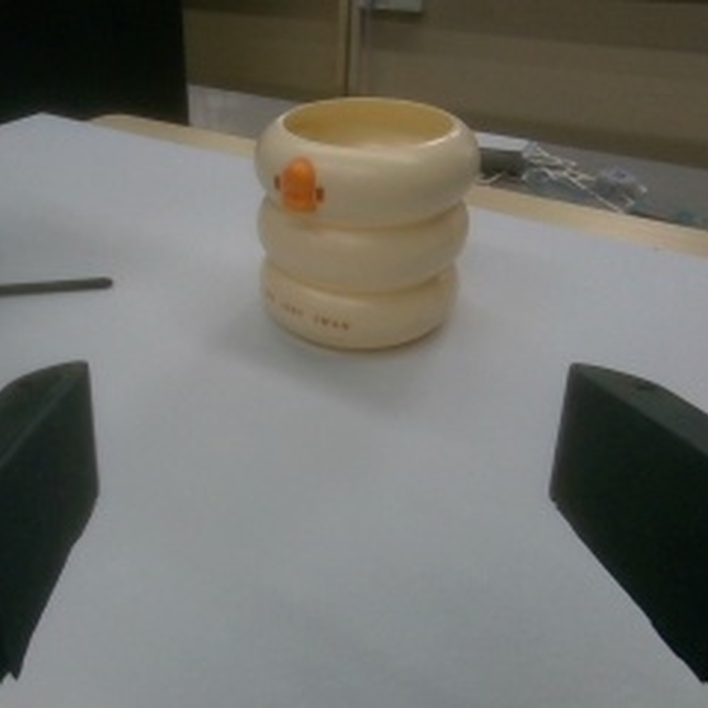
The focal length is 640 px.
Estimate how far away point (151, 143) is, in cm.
57.4
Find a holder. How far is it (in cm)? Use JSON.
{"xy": [364, 222], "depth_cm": 27.0}
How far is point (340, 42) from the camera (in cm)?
148.9
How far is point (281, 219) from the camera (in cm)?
29.1
